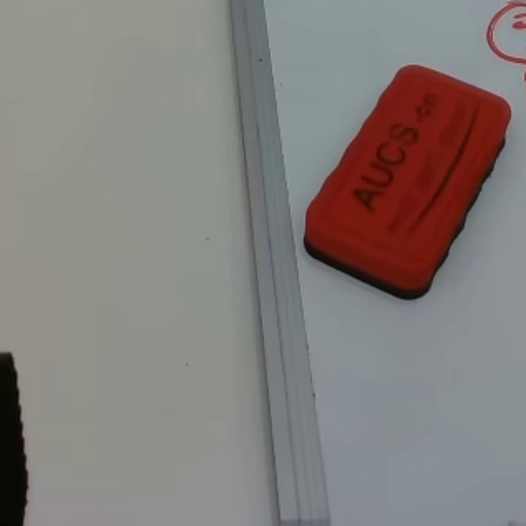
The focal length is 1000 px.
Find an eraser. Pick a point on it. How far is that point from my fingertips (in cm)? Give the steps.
Where the fingertips would meet: at (319, 379), depth ≈ 12.4 cm
Eraser: at (410, 180), depth ≈ 43.0 cm
Forward = object depth - fingertip depth = 43.0 - 12.4 = 30.6 cm
Right of the fingertips ≈ 4.8 cm
Down from the fingertips ≈ -1.0 cm
Straight-line distance = sqrt(forward^2 + right^2 + down^2) = sqrt(30.6^2 + 4.8^2 + (-1.0)^2) = 31.0 cm
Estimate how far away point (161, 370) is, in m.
0.395
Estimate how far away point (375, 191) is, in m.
0.426
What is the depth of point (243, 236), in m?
0.437
